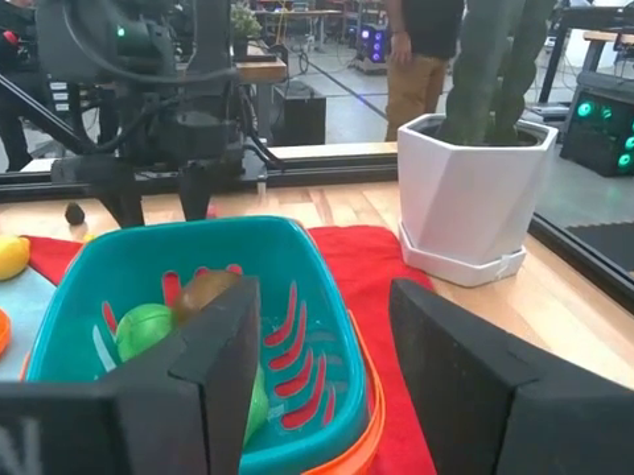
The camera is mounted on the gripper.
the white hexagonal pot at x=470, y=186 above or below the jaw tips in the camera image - Above.
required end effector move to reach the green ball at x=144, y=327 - 11.0 cm left, then 11.4 cm down, then 16.8 cm forward.
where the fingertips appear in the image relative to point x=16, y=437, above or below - Above.
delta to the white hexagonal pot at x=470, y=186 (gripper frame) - 15.4 cm right, then 3.6 cm down, then 27.0 cm forward.
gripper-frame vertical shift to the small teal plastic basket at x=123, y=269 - 8.8 cm down.
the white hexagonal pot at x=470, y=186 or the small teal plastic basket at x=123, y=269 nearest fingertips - The small teal plastic basket.
